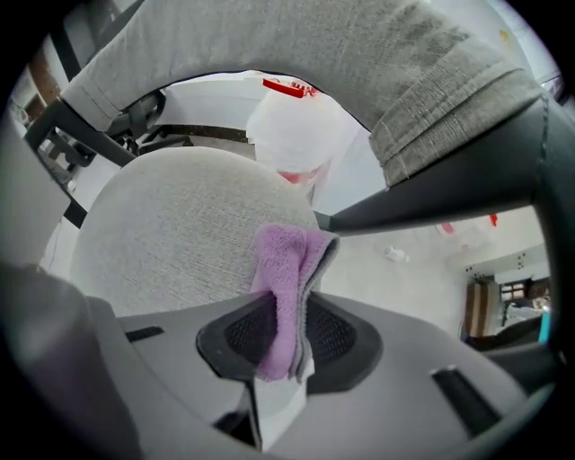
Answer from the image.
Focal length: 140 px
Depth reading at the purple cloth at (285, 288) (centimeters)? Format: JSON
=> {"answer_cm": 9.4}
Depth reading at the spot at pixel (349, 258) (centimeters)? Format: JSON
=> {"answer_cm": 66.6}
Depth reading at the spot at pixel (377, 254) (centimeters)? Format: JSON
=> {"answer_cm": 70.2}
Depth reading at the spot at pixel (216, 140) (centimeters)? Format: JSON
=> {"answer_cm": 73.3}
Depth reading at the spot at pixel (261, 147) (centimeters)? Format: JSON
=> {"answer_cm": 36.0}
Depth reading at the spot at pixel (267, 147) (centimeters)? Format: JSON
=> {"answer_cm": 35.4}
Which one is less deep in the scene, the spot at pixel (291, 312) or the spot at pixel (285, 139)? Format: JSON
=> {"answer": "spot at pixel (291, 312)"}
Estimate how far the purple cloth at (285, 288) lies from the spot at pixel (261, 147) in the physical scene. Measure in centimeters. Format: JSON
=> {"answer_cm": 39.3}
